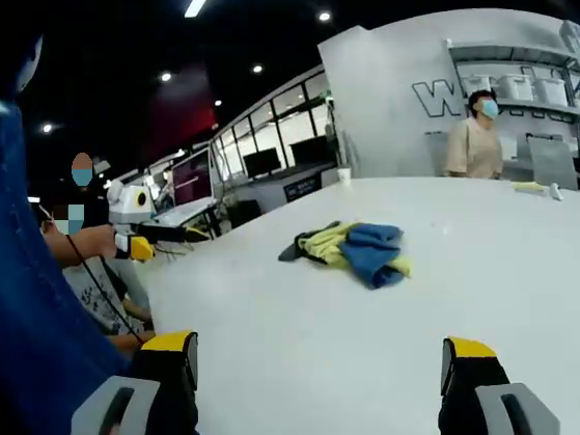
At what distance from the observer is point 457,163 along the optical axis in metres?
1.038

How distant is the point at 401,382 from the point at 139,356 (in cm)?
22.9

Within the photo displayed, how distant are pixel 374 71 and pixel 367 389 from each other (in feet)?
9.994

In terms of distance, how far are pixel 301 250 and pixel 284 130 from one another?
4.460m

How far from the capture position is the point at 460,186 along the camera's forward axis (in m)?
0.693

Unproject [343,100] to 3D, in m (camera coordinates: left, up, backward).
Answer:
(-0.679, 1.594, -2.587)

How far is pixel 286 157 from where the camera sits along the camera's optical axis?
4725 mm

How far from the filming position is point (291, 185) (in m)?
2.543

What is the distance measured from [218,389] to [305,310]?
0.181 metres

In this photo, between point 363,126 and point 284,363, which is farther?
point 363,126

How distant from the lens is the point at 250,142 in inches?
213.60

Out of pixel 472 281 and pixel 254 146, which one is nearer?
pixel 472 281

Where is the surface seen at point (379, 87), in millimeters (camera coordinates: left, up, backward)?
(-1063, 1672, -2253)

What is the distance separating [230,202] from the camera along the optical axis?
3440 mm

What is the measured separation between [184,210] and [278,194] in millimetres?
1682

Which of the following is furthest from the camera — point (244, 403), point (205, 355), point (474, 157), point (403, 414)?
point (474, 157)

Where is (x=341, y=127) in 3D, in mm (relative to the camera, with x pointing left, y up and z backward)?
(-645, 1185, -2625)

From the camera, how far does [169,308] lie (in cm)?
42.5

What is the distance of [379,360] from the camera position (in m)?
0.194

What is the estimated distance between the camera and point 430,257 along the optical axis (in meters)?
0.346

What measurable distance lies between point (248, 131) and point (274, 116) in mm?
1080

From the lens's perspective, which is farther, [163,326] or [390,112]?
[390,112]

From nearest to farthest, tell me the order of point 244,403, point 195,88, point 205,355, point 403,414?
point 403,414 < point 244,403 < point 205,355 < point 195,88
